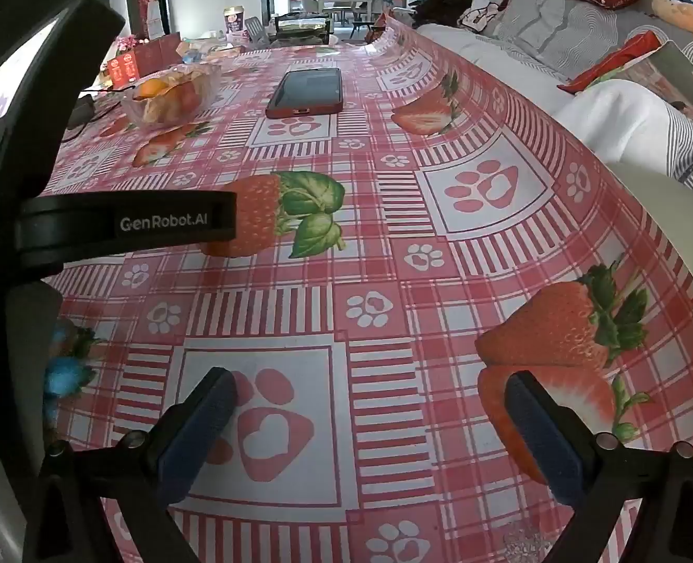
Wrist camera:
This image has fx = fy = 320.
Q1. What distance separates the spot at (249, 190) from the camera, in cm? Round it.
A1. Roughly 20 centimetres from the viewpoint.

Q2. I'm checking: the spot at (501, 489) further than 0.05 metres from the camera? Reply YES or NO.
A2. YES

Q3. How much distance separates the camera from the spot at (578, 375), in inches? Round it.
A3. Around 4 inches.

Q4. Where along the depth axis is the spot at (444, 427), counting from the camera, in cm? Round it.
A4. It's roughly 10 centimetres from the lens.

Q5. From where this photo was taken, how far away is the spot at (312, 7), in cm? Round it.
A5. Around 390 centimetres.

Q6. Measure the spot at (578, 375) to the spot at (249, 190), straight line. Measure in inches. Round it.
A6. About 8 inches.

